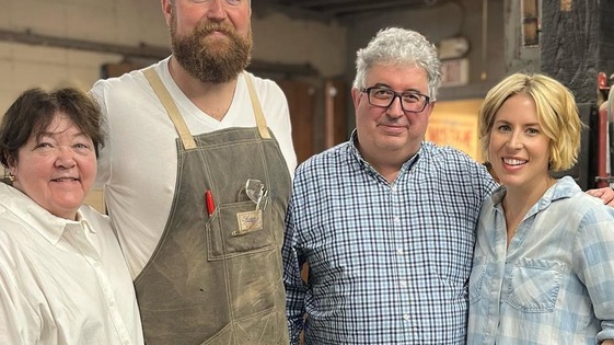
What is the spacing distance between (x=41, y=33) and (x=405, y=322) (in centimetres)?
531

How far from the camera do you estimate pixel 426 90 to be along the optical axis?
1.84m

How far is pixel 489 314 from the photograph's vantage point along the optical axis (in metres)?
1.74

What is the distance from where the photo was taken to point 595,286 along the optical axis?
5.08ft

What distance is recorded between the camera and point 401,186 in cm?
189

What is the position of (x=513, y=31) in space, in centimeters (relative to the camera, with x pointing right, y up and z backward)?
(94, 64, -304)

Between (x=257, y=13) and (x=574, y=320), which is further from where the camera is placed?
(x=257, y=13)

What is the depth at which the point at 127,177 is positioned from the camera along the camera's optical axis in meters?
1.69

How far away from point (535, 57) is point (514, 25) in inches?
14.3

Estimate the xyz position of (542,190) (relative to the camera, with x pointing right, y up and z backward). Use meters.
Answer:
(0.60, -0.04, -1.72)

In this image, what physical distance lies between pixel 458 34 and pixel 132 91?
6.79 meters

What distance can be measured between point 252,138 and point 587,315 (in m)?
0.95

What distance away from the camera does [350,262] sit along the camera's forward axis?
183 centimetres

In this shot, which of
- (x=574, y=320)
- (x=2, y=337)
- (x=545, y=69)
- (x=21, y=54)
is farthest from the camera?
(x=21, y=54)

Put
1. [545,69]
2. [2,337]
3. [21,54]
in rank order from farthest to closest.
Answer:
[21,54], [545,69], [2,337]

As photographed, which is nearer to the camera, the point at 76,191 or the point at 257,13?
the point at 76,191

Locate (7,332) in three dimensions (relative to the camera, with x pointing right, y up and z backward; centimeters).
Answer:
(-58, -31, -129)

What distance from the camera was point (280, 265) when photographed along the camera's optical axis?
1859 millimetres

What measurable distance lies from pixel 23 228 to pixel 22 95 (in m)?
0.31

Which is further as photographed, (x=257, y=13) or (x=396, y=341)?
(x=257, y=13)

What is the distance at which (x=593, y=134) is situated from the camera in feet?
8.00

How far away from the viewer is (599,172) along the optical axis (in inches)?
94.3

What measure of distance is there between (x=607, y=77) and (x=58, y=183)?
1935 mm
